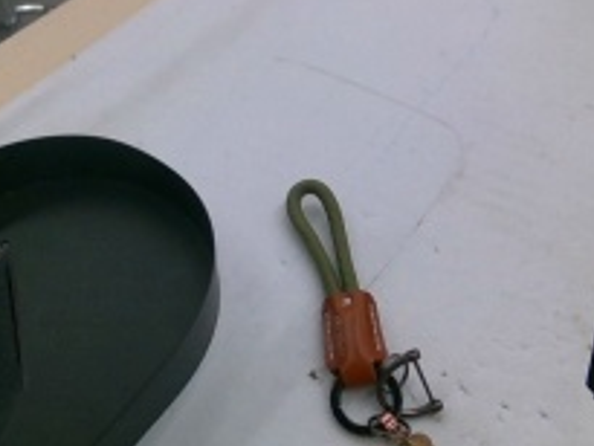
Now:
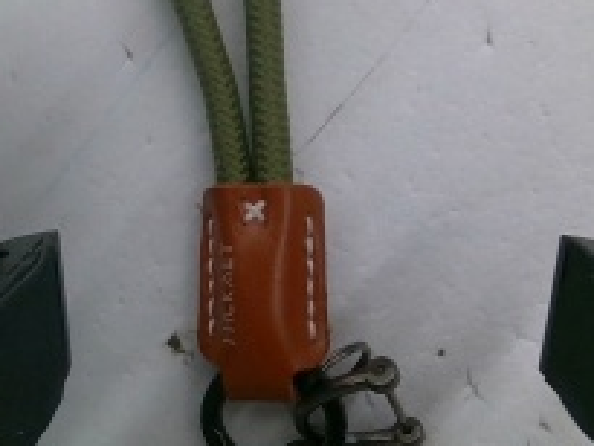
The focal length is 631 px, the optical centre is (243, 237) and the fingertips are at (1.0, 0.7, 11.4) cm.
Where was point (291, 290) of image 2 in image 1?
[366, 331]
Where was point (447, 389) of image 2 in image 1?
[451, 391]
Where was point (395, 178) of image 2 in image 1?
[406, 301]
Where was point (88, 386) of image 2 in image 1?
[270, 396]
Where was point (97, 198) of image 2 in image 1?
[272, 315]
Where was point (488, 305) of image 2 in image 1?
[462, 352]
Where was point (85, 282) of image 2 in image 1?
[268, 350]
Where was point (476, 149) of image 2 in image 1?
[441, 288]
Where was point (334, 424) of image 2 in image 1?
[396, 398]
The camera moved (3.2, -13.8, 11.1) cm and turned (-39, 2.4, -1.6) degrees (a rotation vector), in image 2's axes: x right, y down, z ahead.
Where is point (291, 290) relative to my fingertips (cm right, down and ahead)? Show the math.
Same point in image 1: (366, 331)
Lens distortion: small
Corrected for the turn = (366, 331) rotated by (39, -2.4, 1.6) degrees = (357, -130)
Disparity in y = -130 - 290 = -420 px
Pixels from centre = -130 - 237 = -367 px
Depth = (focal length × move down - pixels from centre × move ahead) / disparity = (631 × (-13.8) - (-367) × 11.1) / (-420) = (-8707.8 - (-4073.7)) / (-420) = -4634.1 / (-420) = 11.0 cm
Right of the camera = (x - centre x) × depth / focal length = (291 - 243) × 11.0 / 631 = 0.8 cm
Down from the camera = (y - centre y) × depth / focal length = (290 - 237) × 11.0 / 631 = 0.9 cm
Offset = (right, down, depth) - fingertips = (0.8, 0.9, 11.0) - (1.0, 0.7, 11.4) = (-0.2, 0.2, -0.4) cm
Between the fingers? yes
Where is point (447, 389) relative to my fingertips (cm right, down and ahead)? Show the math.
Same point in image 1: (451, 391)
Lens distortion: small
Corrected for the turn = (451, 391) rotated by (39, -2.4, 1.6) degrees = (437, -54)
Disparity in y = -54 - 389 = -443 px
Pixels from centre = -54 - 237 = -291 px
Depth = (focal length × move down - pixels from centre × move ahead) / disparity = (631 × (-13.8) - (-291) × 11.1) / (-443) = (-8707.8 - (-3230.1)) / (-443) = -5477.7 / (-443) = 12.4 cm
Right of the camera = (x - centre x) × depth / focal length = (447 - 243) × 12.4 / 631 = 4.0 cm
Down from the camera = (y - centre y) × depth / focal length = (389 - 237) × 12.4 / 631 = 3.0 cm
Offset = (right, down, depth) - fingertips = (4.0, 3.0, 12.4) - (1.0, 0.7, 11.4) = (3.0, 2.3, 1.0) cm
Between the fingers? no
